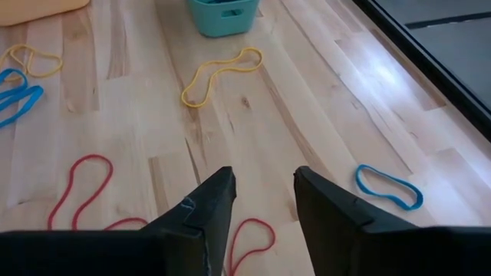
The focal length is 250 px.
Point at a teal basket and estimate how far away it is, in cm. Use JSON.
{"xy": [224, 18], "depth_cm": 34.6}
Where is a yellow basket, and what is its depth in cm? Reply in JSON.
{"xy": [21, 14], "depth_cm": 35.1}
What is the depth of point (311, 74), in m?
0.351
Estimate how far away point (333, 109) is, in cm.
32.0
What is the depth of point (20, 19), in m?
0.355
